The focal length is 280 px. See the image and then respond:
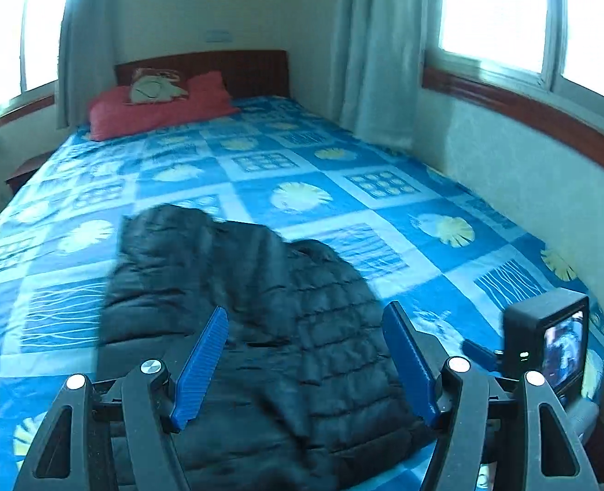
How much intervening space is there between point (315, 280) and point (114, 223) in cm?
45.2

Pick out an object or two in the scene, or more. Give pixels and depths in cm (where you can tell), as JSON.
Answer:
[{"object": "nightstand", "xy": [26, 169]}, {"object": "black quilted puffer jacket", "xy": [252, 326], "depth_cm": 32.6}, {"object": "blue patterned sheet", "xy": [303, 188], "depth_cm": 67.1}, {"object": "red pillow", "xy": [160, 109], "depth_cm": 118.2}, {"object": "wooden headboard", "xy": [238, 68], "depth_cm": 152.8}, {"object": "small cushion", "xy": [155, 86], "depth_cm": 116.6}]

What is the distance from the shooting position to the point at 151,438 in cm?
4.5

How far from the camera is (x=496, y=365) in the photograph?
0.647 feet

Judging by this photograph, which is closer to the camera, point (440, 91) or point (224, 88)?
point (440, 91)

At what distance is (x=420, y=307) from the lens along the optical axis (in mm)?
385

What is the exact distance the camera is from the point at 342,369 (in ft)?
0.960

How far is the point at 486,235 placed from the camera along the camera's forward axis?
0.533m

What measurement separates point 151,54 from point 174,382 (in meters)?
1.940

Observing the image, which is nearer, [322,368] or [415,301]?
[322,368]

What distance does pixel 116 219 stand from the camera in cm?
52.5

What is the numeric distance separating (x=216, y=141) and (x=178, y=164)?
0.227 metres

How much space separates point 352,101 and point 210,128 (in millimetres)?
616

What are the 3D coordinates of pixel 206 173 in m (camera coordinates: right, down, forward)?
(-0.260, -0.193, 0.720)

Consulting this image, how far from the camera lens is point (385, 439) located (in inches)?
8.64

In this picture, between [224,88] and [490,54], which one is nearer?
[490,54]

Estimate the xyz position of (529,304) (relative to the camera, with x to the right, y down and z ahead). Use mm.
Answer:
(134, 36, 124)

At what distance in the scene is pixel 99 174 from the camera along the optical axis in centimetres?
72.9
